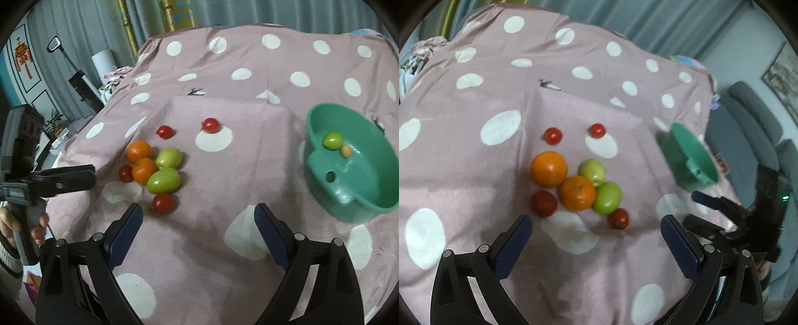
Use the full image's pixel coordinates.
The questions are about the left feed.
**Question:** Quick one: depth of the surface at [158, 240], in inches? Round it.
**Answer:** 6

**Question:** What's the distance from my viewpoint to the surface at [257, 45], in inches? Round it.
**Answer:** 16

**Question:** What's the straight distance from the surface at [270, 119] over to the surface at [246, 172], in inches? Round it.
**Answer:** 5

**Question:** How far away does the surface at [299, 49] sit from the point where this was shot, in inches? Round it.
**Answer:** 13

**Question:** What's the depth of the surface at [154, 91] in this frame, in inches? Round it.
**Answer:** 19

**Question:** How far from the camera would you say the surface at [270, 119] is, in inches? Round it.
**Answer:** 10

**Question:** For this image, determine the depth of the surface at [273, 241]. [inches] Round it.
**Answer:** 3

